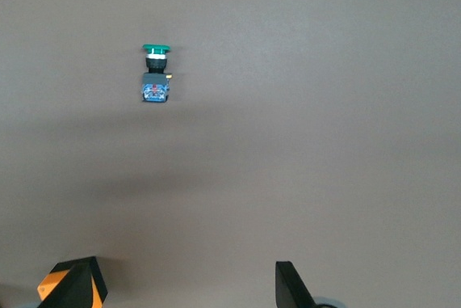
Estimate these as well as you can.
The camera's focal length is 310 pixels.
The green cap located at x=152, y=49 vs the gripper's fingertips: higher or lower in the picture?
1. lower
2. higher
2
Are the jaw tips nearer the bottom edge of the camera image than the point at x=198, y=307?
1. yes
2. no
2
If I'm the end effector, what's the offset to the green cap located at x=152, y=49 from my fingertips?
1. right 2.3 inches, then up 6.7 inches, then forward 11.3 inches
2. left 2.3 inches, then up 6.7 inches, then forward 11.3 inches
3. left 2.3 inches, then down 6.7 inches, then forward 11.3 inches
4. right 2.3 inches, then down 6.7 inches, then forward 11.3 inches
2
